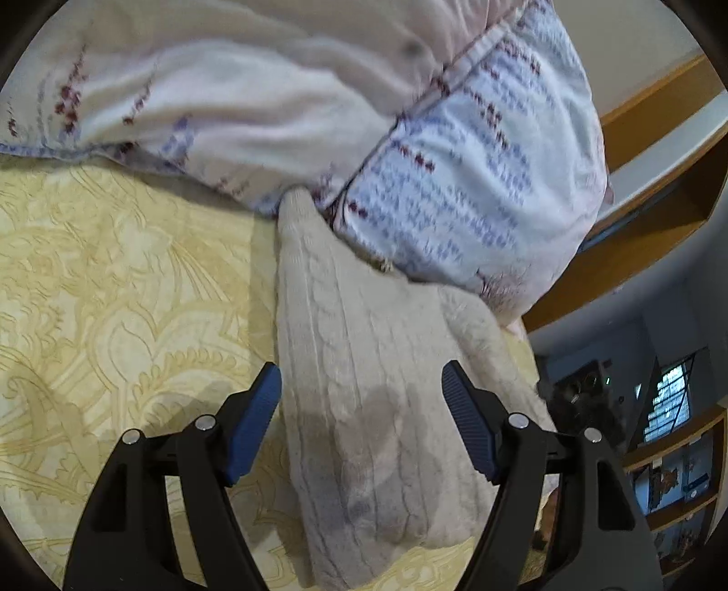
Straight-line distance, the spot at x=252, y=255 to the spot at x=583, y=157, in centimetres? 39.0
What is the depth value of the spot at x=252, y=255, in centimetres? 17.6
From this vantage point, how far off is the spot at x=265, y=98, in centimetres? 12.6
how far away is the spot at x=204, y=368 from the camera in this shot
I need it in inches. 4.9
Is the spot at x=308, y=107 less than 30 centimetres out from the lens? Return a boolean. true
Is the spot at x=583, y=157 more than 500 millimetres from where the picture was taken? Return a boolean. false
